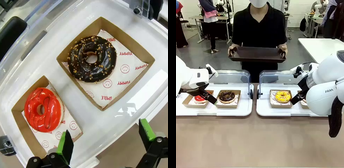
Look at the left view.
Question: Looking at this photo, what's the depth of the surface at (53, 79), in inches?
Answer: Approx. 10.2in

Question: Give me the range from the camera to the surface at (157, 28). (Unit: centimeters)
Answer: Approx. 21.6cm

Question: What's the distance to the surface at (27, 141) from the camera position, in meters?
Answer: Approx. 0.219m

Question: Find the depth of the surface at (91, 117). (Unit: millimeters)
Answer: Approx. 230mm

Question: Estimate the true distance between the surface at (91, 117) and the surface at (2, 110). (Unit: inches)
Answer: Approx. 8.5in

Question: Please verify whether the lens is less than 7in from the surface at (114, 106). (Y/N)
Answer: N

